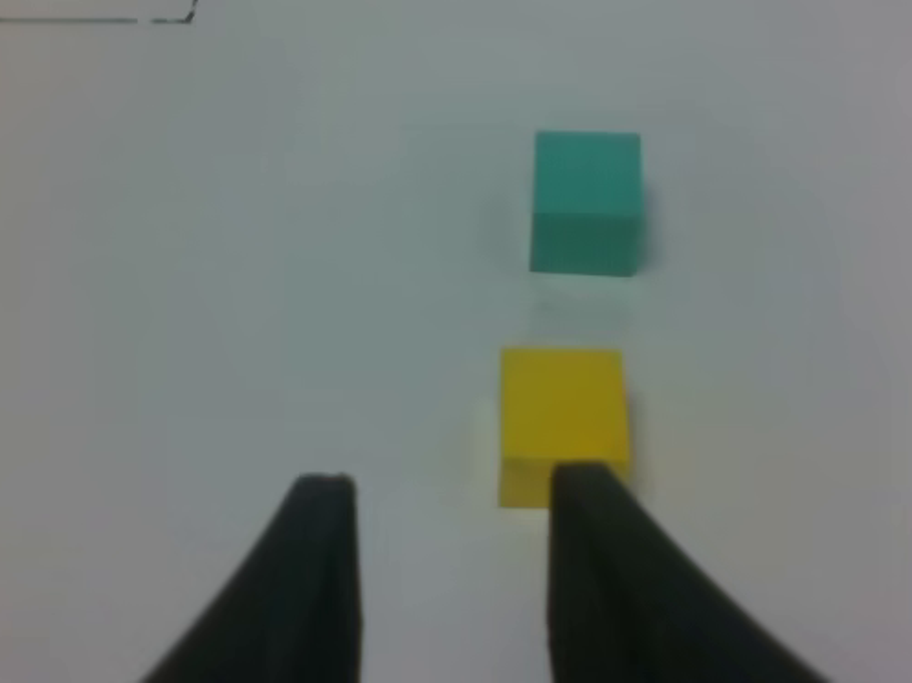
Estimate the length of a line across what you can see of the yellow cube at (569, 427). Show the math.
Actual size ≈ 4.1 cm
Edge pixels: (501, 427), (630, 427)
Apparent size = 630 − 501 = 129 px
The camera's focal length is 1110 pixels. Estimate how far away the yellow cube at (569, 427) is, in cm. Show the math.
Distance from the camera = focal length × actual size ÷ apparent size = 1110 × 4.1 ÷ 129 = 35.3 cm
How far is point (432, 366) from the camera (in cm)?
41.0
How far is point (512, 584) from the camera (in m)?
0.36
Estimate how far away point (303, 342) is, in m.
0.42
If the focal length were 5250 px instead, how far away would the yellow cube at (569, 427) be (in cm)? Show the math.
Distance from the camera = focal length × actual size ÷ apparent size = 5250 × 4.1 ÷ 129 = 166.9 cm
